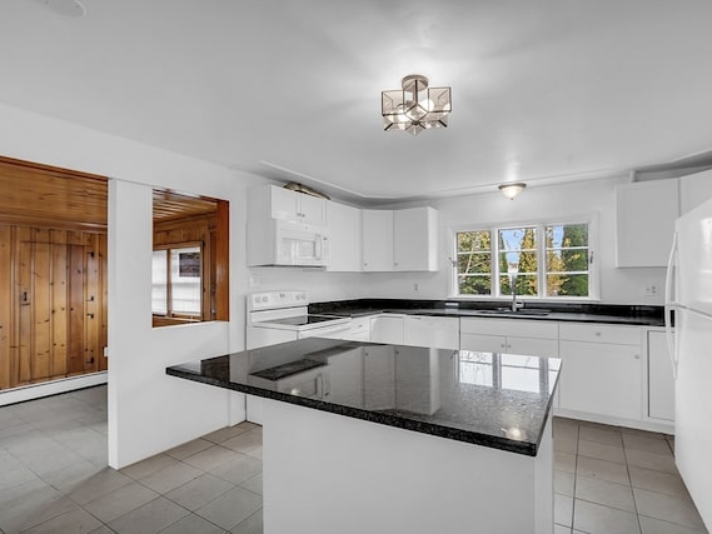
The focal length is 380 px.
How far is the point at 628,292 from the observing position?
3.59m

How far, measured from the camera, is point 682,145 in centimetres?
278

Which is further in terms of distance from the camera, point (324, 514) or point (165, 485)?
point (165, 485)

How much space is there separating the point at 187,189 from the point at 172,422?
184 centimetres

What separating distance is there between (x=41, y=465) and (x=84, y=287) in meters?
2.63

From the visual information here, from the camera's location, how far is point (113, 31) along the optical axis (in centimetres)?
155

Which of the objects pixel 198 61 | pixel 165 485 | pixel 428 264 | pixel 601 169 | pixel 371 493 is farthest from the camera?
pixel 428 264

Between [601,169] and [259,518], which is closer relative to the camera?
[259,518]

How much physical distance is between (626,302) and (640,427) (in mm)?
1163

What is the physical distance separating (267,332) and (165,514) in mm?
1508

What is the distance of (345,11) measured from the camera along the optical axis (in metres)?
1.39

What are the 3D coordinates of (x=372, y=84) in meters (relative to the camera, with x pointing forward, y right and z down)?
(1.93, 0.09, -0.93)

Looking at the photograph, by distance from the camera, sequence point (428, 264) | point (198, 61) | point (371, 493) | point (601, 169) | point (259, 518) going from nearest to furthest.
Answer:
point (371, 493) → point (198, 61) → point (259, 518) → point (601, 169) → point (428, 264)

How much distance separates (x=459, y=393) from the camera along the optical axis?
1230mm

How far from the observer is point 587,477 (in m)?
2.39

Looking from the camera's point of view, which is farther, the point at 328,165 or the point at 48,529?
the point at 328,165

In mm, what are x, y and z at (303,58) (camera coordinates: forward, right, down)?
(1707, -232, -937)

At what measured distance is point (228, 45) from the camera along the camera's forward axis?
5.35 ft

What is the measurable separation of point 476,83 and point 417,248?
9.11 ft

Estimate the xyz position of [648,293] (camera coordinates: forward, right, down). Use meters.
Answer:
(3.50, 2.82, 0.25)

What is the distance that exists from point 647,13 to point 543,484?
1724 mm

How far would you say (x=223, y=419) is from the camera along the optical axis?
3387 millimetres

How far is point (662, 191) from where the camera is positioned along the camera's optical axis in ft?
10.5
